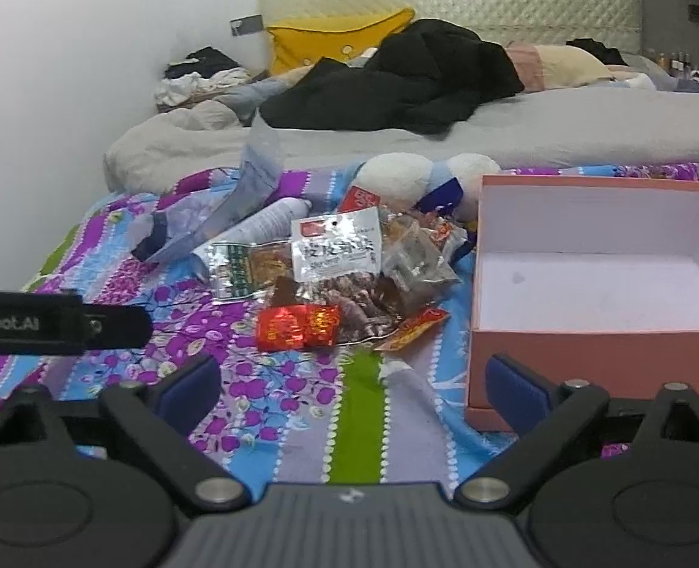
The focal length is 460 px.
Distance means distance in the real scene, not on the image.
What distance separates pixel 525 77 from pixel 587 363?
1.135 metres

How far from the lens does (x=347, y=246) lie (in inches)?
23.22

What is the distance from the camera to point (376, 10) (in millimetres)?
1779

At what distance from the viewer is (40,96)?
3.790 ft

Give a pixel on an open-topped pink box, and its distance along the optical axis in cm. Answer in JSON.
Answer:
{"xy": [621, 362], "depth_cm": 30.6}

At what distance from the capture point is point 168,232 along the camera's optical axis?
0.682 meters

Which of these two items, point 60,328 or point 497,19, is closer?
point 60,328

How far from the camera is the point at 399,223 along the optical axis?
589 mm

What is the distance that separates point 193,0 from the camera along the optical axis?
192.6 cm

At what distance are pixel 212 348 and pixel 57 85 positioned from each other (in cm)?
132.9

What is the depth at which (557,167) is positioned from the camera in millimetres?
737

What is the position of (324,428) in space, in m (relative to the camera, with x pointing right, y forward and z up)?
(-0.023, 0.414, -0.136)

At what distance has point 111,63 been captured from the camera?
1.491 m

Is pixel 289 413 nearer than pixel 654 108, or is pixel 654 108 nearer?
pixel 289 413

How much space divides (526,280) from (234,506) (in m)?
0.558

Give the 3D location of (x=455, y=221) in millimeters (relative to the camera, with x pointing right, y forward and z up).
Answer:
(151, 631, 88)

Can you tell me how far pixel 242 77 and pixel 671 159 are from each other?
5.898 feet
